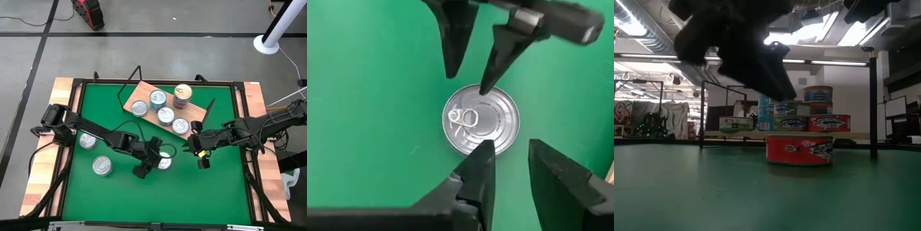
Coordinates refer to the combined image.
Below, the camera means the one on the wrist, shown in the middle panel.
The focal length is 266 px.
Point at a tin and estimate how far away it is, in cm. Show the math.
Location: (481, 119)
Endpoints: (442, 120), (519, 118)
Span in pixels = √((519 - 442)² + (120 - 118)²) = 77 px
True span ≈ 8.4 cm
Distance = focal length × true span / span in pixels = 266 × 8.4 / 77 = 29.0 cm
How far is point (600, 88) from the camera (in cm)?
35.8
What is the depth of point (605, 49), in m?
0.38
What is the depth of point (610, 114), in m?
0.34
